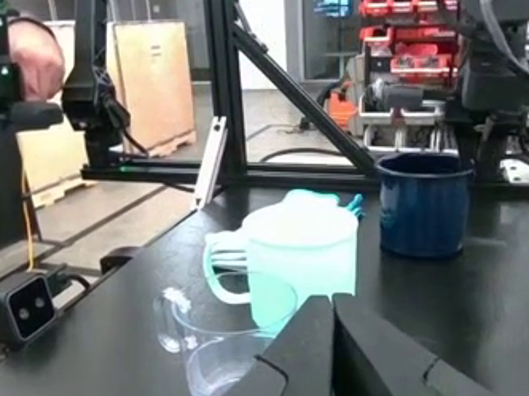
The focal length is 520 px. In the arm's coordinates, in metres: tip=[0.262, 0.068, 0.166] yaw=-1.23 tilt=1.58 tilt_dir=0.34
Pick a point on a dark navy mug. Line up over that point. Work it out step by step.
Dark navy mug: pixel (426, 177)
Spot straight below the gripper: below the image
Gap right in the image ≈ 0.126 m
Gap up in the image ≈ 0.386 m
Image right, in the arm's axes = (cos(yaw), sin(yaw)) = (cos(-1.23), sin(-1.23)) = (0.334, -0.942)
Image up, in the arm's axes = (-sin(yaw), cos(yaw)) = (0.942, 0.334)
Move = gap right * image right + gap up * image up = 0.126 * (0.334, -0.942) + 0.386 * (0.942, 0.334) = (0.406, 0.010) m
Target = tip + move = (0.262, 0.068) + (0.406, 0.010) = (0.668, 0.078) m
Length of the move = sqrt(0.406^2 + 0.010^2) = 0.406 m
Lined up already (within 0.02 m)? 0.406 >= 0.02, so no
